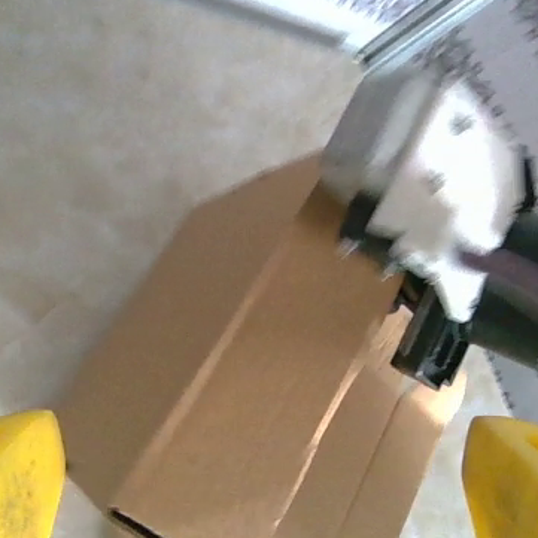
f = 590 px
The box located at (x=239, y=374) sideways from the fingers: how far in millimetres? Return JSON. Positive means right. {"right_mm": -8}
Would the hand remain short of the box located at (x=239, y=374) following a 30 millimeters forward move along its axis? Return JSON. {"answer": true}
